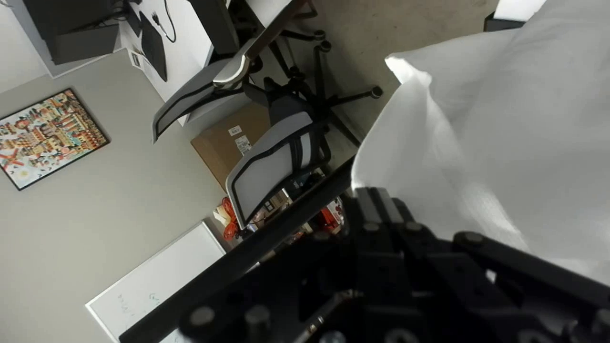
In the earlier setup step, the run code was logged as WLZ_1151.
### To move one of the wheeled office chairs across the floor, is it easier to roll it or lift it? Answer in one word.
Roll

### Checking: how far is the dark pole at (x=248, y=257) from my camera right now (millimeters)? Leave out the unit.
360

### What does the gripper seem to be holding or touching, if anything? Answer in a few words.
Apparently a white cloth

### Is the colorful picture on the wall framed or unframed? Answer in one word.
Framed

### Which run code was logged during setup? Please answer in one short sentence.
The run code logged during setup was WLZ_1151.

